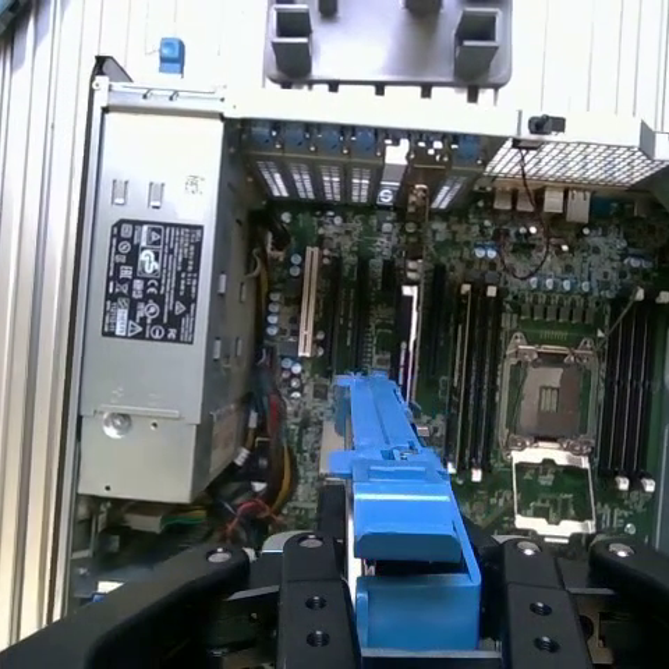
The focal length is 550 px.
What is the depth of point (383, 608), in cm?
10.9
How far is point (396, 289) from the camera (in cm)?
44.2
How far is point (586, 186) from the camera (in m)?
0.408
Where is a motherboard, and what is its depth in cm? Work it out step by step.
Position in the image: (514, 321)
Endpoints: (271, 353), (660, 372)
Apparent size = √((660 - 271)² + (372 - 353)²) = 389 px
True size ≈ 31.4 cm
Distance from the camera = focal length × true size / apparent size = 550 × 31.4 / 389 = 44.4 cm
